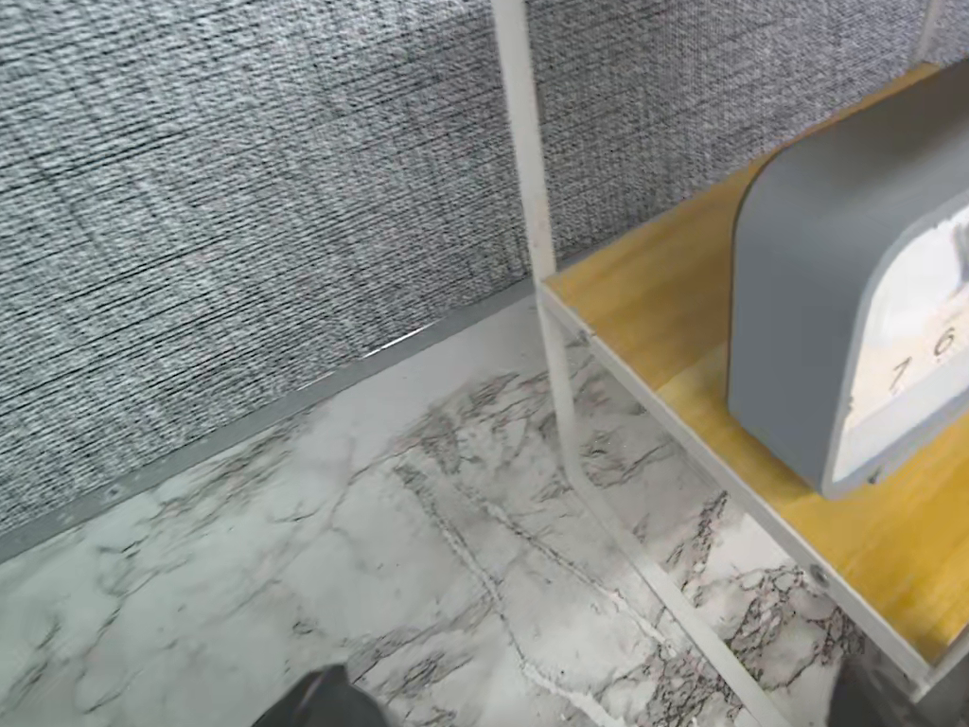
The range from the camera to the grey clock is 149 millimeters.
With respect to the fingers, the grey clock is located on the right.
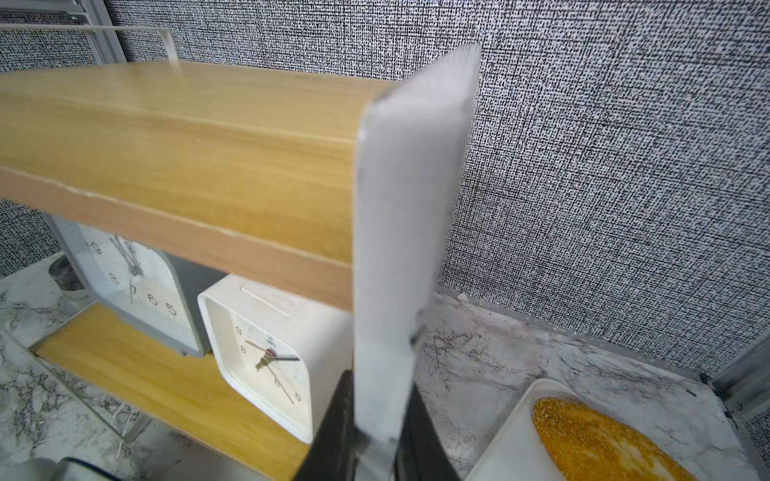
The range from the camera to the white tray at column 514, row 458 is 302 millimeters.
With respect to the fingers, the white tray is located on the right.
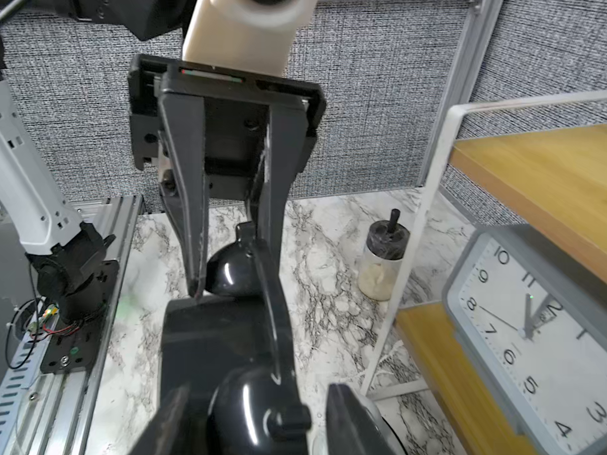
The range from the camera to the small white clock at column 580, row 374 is 218 millimeters.
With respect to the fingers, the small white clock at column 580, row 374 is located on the right.
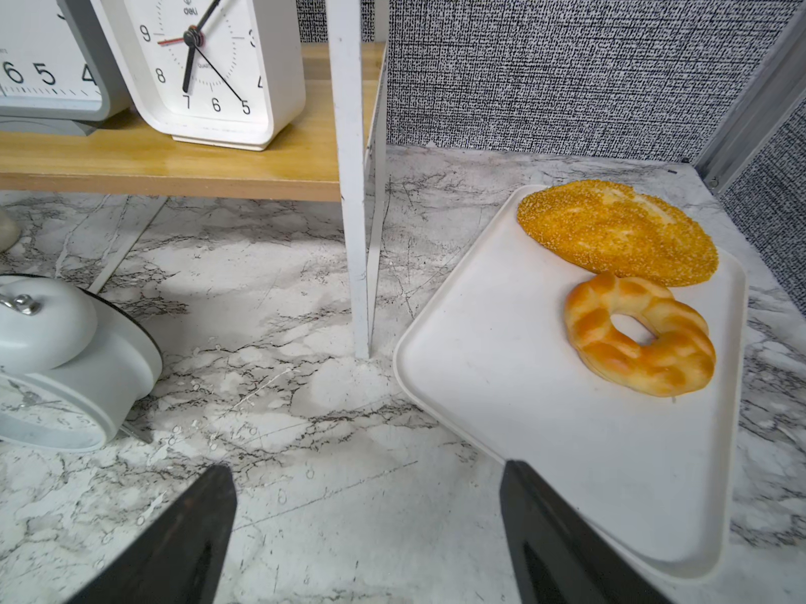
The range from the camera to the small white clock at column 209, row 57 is 160 millimeters.
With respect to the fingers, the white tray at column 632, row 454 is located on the right.
